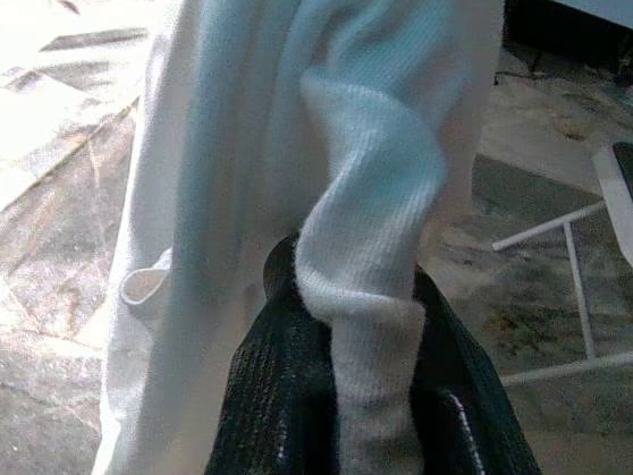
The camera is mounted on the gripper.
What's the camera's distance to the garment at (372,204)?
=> About 2.4 inches.
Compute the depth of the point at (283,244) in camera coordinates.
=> About 3.4 inches.
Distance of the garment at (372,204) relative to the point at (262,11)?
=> About 1.4 inches.
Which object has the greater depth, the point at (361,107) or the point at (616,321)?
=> The point at (616,321).
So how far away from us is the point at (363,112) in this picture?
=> About 2.5 inches.
